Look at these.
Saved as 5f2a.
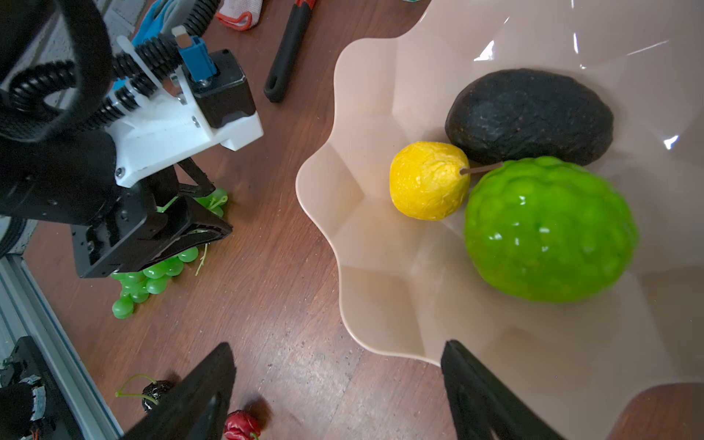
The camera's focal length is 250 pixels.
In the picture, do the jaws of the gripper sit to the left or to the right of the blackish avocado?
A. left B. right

A. left

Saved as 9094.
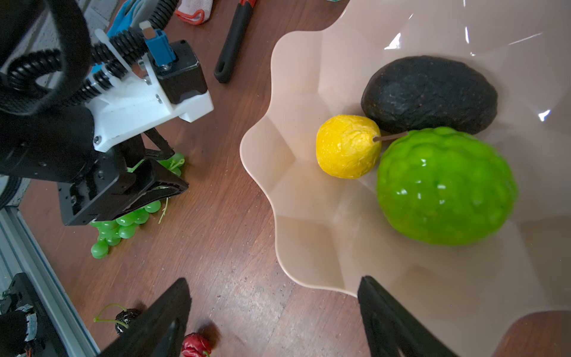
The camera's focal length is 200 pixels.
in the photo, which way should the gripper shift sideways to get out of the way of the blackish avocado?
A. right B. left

B. left

